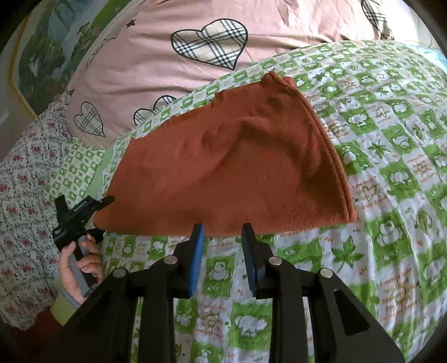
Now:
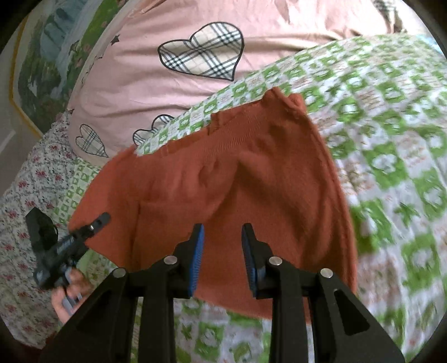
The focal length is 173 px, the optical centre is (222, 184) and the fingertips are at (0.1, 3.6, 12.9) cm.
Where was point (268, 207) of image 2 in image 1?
[266, 150]
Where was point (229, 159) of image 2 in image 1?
[231, 123]
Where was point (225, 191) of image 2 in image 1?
[229, 145]
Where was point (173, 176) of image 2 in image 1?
[178, 141]
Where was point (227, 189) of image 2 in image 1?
[230, 143]
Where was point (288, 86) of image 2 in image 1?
[282, 73]
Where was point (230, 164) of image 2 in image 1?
[232, 126]
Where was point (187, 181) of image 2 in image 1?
[191, 144]
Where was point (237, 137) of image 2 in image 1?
[239, 107]
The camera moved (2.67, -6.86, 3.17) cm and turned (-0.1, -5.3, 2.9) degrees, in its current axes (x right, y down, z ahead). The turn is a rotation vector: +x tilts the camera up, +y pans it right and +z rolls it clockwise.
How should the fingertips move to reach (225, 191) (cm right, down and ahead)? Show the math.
In image 1: (229, 145)
Lens distortion: small
With the camera's turn undone = (229, 145) rotated by (0.1, 5.3, -2.9) degrees = (243, 144)
Disparity in y = 144 - 191 = -47 px
Pixels from centre = 144 - 184 = -40 px
Depth = (focal length * move down - pixels from centre * move ahead) / disparity = (173 * (-6.86) - (-40) * 3.17) / (-47) = (-1186.78 - (-126.8)) / (-47) = -1059.98 / (-47) = 22.6 cm
Right of the camera = (x - centre x) * depth / focal length = (225 - 222) * 22.6 / 173 = 0.4 cm
Down from the camera = (y - centre y) * depth / focal length = (191 - 184) * 22.6 / 173 = 0.9 cm
Offset = (right, down, depth) - fingertips = (0.4, 0.9, 22.6) - (0.1, 3.6, 12.9) = (0.3, -2.7, 9.7) cm
Between the fingers? no
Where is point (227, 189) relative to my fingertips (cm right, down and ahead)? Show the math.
In image 1: (230, 143)
Lens distortion: small
With the camera's turn undone = (230, 143) rotated by (0.1, 5.3, -2.9) degrees = (244, 142)
Disparity in y = 142 - 189 = -47 px
Pixels from centre = 142 - 184 = -42 px
Depth = (focal length * move down - pixels from centre * move ahead) / disparity = (173 * (-6.86) - (-42) * 3.17) / (-47) = (-1186.78 - (-133.14)) / (-47) = -1053.64 / (-47) = 22.4 cm
Right of the camera = (x - centre x) * depth / focal length = (227 - 222) * 22.4 / 173 = 0.6 cm
Down from the camera = (y - centre y) * depth / focal length = (189 - 184) * 22.4 / 173 = 0.6 cm
Offset = (right, down, depth) - fingertips = (0.6, 0.6, 22.4) - (0.1, 3.6, 12.9) = (0.5, -3.0, 9.5) cm
Between the fingers? no
